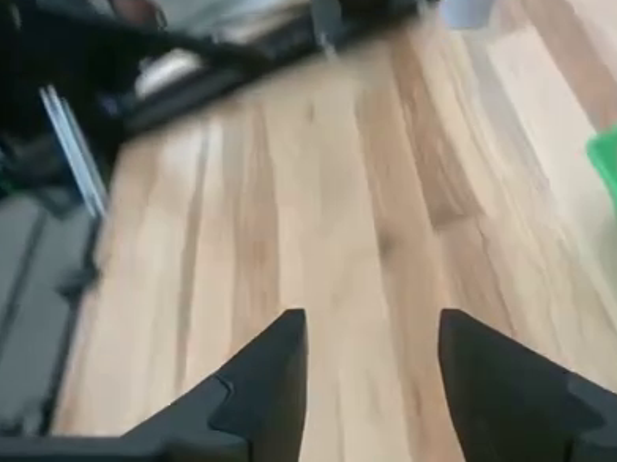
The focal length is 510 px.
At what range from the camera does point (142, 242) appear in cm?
54.4

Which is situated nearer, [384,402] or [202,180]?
[384,402]

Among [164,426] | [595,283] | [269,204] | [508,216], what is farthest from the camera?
[269,204]

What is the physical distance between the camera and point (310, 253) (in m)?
0.43

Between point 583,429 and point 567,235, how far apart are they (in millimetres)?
306

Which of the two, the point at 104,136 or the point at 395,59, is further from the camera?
the point at 104,136

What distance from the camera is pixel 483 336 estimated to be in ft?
0.29

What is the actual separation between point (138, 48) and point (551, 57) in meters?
0.42

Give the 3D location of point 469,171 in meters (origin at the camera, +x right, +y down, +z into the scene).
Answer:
(0.125, -0.047, 0.396)

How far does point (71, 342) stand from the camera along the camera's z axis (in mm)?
507

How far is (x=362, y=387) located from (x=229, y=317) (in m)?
0.14

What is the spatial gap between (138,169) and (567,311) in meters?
0.51

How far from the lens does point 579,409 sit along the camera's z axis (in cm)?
6.2

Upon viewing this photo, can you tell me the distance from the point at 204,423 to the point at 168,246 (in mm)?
478

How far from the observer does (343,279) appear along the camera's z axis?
39.6 cm

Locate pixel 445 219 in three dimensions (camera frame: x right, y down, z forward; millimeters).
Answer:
(103, -8, 382)

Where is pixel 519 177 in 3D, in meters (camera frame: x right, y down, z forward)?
(0.155, -0.039, 0.372)

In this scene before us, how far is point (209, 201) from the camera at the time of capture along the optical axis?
1.740 ft

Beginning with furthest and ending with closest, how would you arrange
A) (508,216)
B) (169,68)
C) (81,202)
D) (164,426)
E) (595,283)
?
(169,68)
(81,202)
(508,216)
(595,283)
(164,426)

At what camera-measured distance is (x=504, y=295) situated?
32.8 cm

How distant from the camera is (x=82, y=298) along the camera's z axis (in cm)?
53.8

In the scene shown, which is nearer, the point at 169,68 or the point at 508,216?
the point at 508,216

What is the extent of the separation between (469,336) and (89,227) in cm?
58.7
